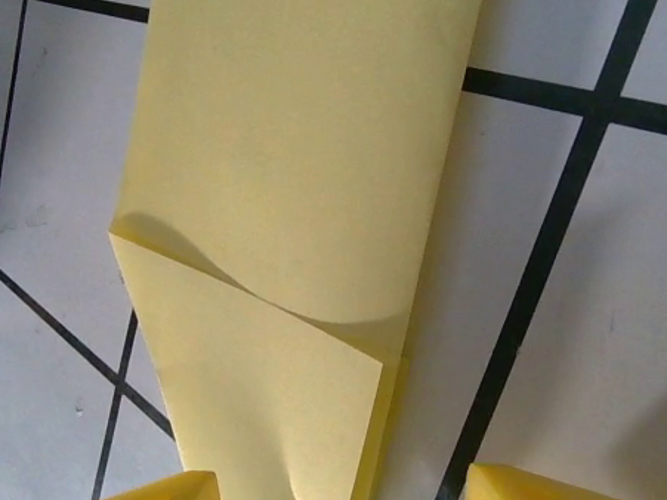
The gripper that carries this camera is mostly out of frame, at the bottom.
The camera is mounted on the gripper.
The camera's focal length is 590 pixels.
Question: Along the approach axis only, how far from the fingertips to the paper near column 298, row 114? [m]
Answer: Approximately 0.059 meters.

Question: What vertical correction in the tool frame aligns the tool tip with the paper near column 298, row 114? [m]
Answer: 0.049 meters up.

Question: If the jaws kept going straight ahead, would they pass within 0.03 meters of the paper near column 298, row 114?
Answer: No.

